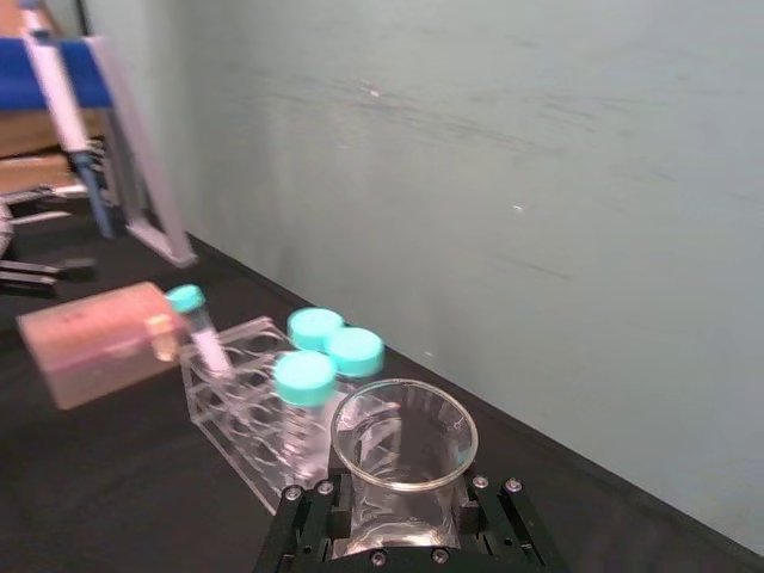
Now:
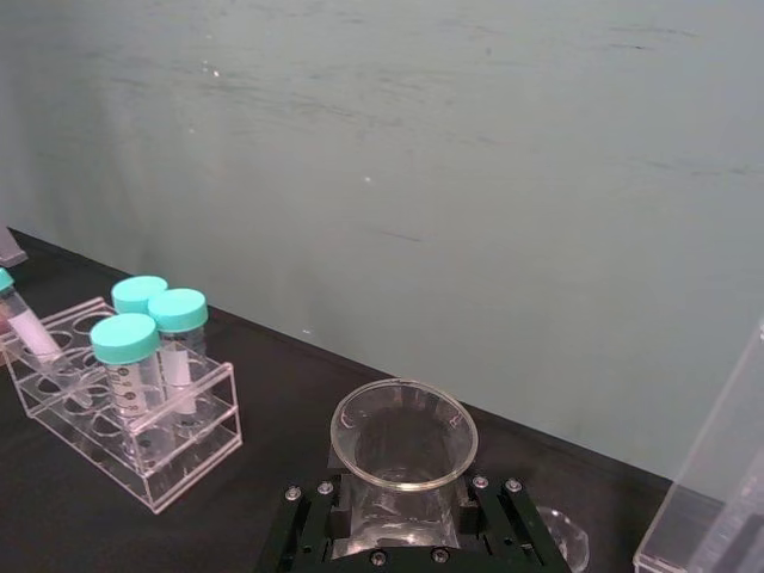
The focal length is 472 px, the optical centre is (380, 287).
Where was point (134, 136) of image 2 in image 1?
[288, 148]
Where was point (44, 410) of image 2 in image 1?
[207, 420]
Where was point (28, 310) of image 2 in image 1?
[208, 329]
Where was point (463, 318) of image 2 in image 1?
[609, 368]
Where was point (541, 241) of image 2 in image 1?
[722, 297]
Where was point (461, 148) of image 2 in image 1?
[634, 184]
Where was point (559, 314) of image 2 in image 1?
[734, 383]
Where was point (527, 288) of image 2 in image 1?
[695, 347]
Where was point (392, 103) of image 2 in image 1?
[557, 131]
